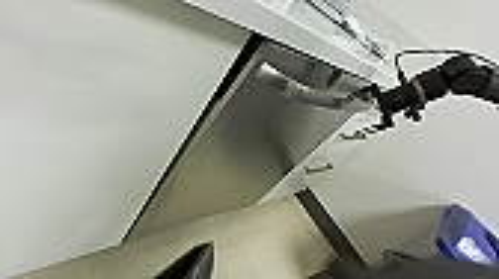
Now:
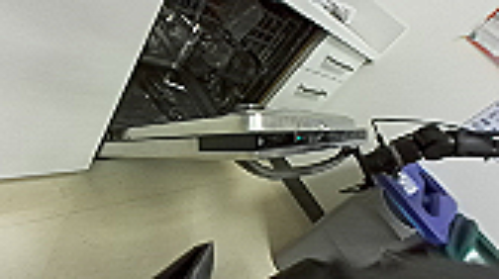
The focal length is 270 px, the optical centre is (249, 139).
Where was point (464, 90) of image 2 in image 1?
out of view
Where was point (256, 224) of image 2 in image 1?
[290, 273]
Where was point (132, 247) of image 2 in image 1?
out of view
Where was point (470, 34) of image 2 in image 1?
out of view
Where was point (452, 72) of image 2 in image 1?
out of view
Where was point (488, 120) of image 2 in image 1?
out of view
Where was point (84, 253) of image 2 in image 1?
out of view
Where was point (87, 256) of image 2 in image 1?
out of view
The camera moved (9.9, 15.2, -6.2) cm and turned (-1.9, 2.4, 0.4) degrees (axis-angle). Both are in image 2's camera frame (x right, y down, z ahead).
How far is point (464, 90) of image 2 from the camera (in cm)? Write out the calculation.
Match in image 1: out of view, so can't triangulate
Estimated depth ≈ 111.9 cm
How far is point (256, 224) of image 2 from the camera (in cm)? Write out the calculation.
Match in image 1: (290, 273)
Lens distortion: small
With the camera's turn undone = (290, 273) rotated by (1.9, -2.4, -0.4) degrees = (279, 261)
Disparity in y = 261 - 224 = 37 px
Pixels from centre = 261 - 139 = 122 px
Depth = (focal length × move down - pixels from centre × move ahead) / disparity = (270 × 15.2 - 122 × (-6.2)) / 37 = (4104 - (-756.4)) / 37 = 4860.4 / 37 = 131.4 cm
